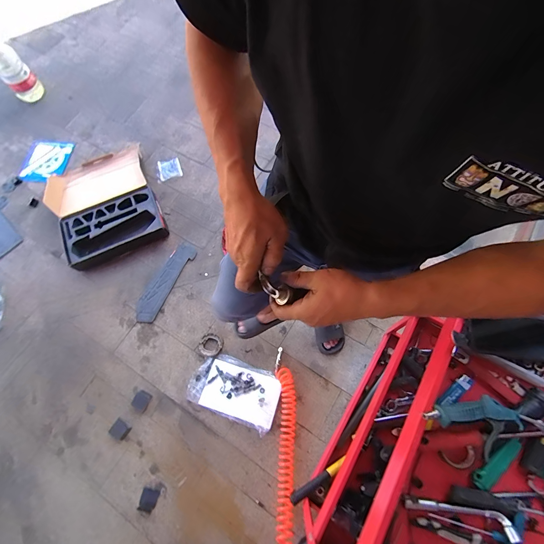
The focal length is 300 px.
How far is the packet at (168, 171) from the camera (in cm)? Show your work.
Edges: (157, 175), (181, 168)
Real size ≈ 12.8 cm
Size in the image = √((181 - 157)² + (175 - 168)²) = 25 px
Distance from the camera = focal length · real size / size in the image = 300 · 12.8 / 25 = 153.6 cm
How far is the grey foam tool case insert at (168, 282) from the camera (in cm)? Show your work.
Edges: (190, 244), (138, 322)
Real size ≈ 42.2 cm
Size in the image = √((190 - 138)² + (322 - 244)²) = 94 px
Distance from the camera = focal length · real size / size in the image = 300 · 42.2 / 94 = 134.7 cm
